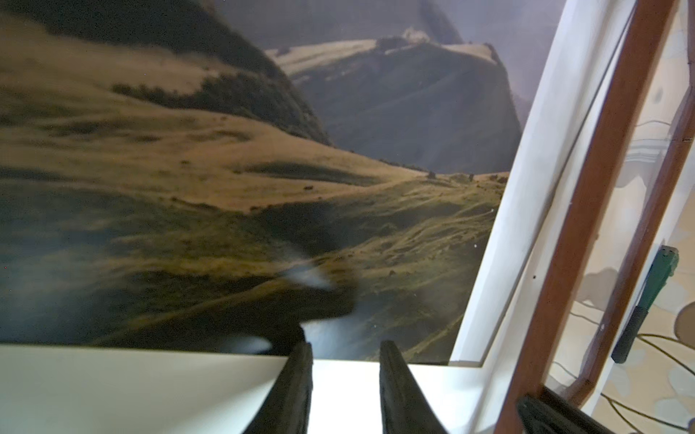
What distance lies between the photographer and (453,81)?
0.10m

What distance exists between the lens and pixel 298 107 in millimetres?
76

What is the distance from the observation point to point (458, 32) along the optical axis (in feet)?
0.33

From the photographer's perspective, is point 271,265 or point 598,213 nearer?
point 271,265

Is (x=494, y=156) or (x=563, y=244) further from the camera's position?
(x=563, y=244)

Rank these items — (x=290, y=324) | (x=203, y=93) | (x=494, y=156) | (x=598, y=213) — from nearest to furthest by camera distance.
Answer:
(x=203, y=93) < (x=290, y=324) < (x=494, y=156) < (x=598, y=213)

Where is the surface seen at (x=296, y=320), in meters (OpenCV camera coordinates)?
(-0.019, 0.038, 0.093)

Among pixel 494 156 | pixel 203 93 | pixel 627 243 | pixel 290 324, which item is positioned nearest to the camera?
pixel 203 93

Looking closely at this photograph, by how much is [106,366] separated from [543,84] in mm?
224

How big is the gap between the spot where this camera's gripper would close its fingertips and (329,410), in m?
0.04

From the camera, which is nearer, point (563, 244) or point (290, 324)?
point (290, 324)

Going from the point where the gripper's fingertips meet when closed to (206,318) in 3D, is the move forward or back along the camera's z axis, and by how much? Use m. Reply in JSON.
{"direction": "back", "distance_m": 0.018}

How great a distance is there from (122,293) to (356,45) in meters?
0.10

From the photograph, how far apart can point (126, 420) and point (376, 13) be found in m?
0.14

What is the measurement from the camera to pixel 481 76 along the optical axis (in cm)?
11.3

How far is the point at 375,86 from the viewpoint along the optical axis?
8.7cm

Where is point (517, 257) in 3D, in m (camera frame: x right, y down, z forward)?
(0.122, 0.027, 0.173)

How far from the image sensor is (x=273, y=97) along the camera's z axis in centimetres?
7.2

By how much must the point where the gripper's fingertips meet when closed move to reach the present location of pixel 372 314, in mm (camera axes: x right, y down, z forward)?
(13, -8, 19)

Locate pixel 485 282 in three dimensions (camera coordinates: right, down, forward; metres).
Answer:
(0.092, 0.041, 0.159)

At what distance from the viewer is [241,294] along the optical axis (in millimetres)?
80

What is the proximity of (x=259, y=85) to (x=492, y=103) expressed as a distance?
0.11 m

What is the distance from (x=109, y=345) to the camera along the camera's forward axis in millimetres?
65

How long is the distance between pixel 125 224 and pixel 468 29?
13.9cm

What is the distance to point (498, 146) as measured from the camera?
13.2 centimetres

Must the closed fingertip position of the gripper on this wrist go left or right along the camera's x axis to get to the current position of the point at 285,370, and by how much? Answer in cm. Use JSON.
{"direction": "left", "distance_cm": 1.8}

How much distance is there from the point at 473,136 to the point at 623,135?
116 mm
